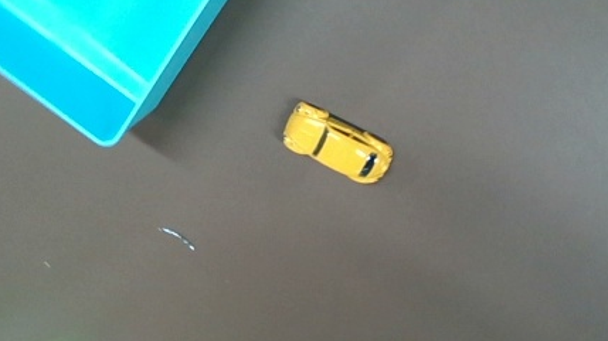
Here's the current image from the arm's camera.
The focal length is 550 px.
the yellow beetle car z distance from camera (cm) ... 52.4
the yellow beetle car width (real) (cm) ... 4.6
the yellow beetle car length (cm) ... 10.8
